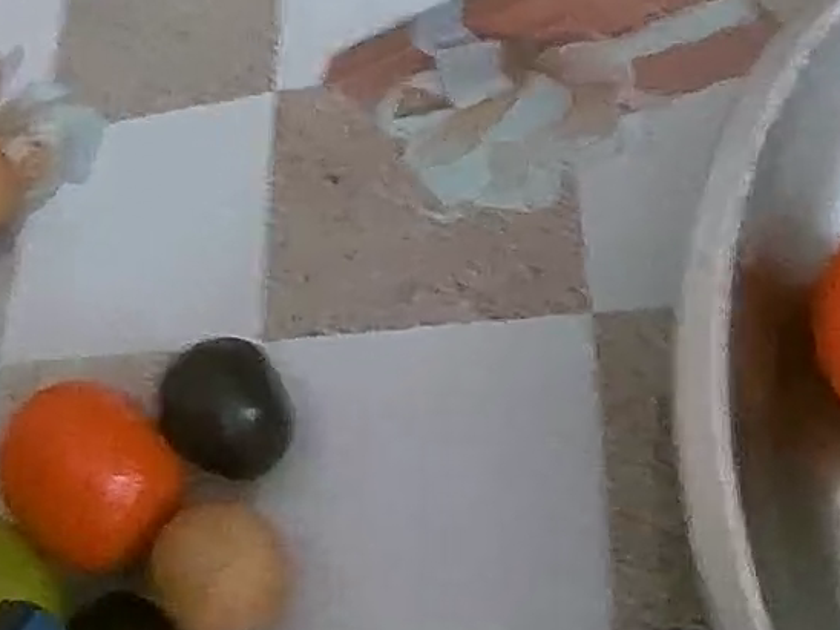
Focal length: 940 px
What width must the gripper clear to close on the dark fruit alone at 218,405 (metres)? Maybe 0.023 m.
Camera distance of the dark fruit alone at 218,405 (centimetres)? Somewhere near 16.1 cm.
